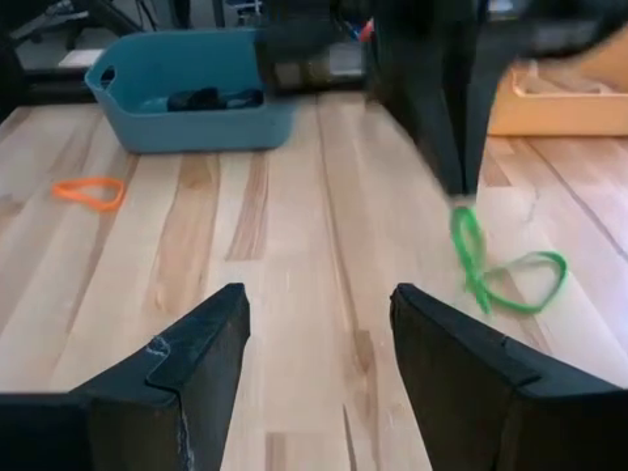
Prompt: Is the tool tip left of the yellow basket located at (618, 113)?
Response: yes

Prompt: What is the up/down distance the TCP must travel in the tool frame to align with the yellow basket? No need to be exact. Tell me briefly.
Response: Should be 2 cm up.

